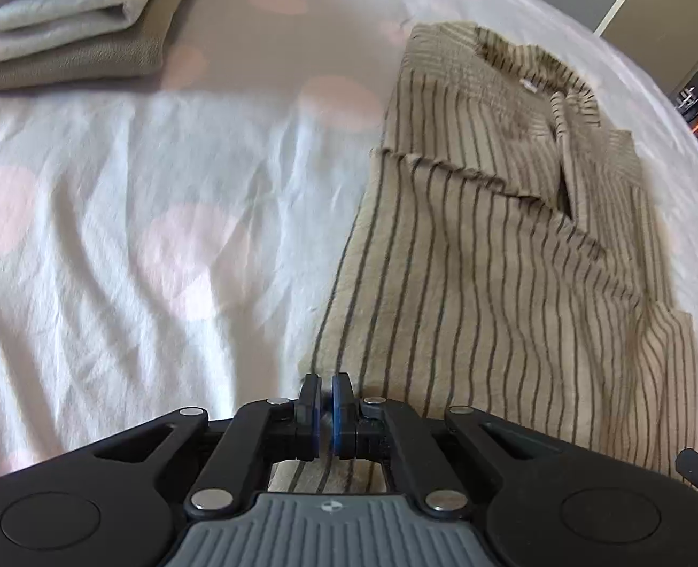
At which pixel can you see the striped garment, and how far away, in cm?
(516, 263), 24.8 cm

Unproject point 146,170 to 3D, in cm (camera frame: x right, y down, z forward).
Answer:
(-12.9, -7.4, 22.6)

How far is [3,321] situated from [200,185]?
148 mm

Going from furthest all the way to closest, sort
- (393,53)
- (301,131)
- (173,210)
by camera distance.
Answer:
(393,53)
(301,131)
(173,210)

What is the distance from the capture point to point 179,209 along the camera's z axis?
0.723 ft

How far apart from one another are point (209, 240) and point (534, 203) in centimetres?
22.9

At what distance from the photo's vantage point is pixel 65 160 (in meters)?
0.210

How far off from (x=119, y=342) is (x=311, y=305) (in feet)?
0.349

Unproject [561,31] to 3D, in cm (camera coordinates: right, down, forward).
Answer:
(49.8, -57.9, 68.7)

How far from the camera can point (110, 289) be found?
0.188m

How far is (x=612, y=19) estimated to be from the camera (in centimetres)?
124.5

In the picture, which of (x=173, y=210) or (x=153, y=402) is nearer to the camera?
(x=153, y=402)

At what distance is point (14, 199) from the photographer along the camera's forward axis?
0.187 m

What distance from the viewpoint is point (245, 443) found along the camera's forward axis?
7.6 centimetres

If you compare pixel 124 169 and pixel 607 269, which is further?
pixel 607 269

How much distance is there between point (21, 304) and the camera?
0.165 meters

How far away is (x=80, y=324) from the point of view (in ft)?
0.570

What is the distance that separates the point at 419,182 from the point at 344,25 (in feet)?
0.851

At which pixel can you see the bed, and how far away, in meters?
(115,253), 0.197 meters
